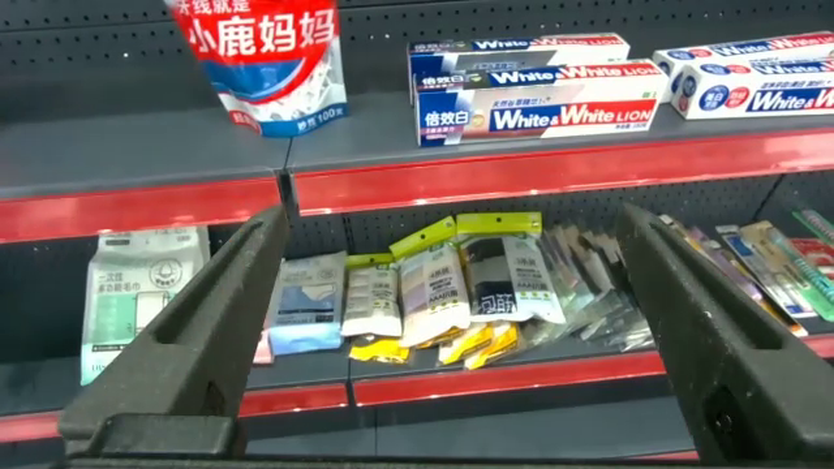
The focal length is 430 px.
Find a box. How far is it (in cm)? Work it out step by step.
Location: (568, 99)
Edges: (415, 111), (658, 94)
Size in the image = sqrt((658 - 415)^2 + (111 - 94)^2) = 244 px
Real size ≈ 22.1 cm
Depth = focal length * real size / size in the image = 430 * 22.1 / 244 = 38.9 cm
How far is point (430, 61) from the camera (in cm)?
43.7
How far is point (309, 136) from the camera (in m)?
0.436
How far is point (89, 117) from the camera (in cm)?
48.9
